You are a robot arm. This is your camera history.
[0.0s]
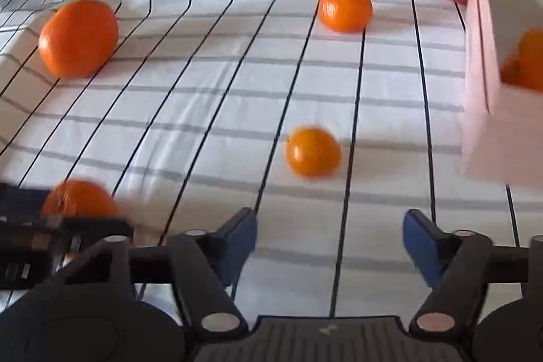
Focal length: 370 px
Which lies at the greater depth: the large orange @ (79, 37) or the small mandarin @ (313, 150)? The large orange
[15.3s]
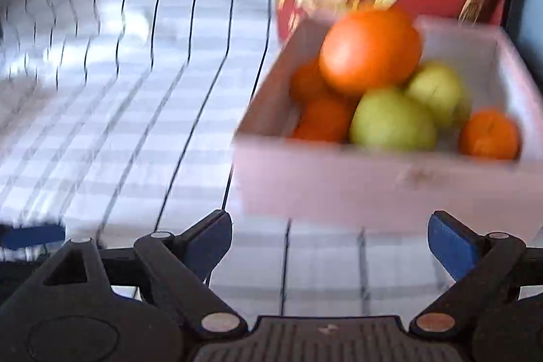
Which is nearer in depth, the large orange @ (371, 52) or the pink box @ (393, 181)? The pink box
